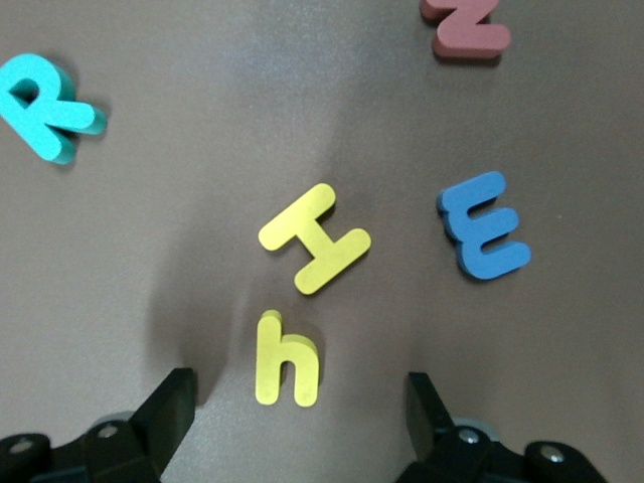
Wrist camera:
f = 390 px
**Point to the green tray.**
not in this picture

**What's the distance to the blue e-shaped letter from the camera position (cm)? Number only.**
14.1

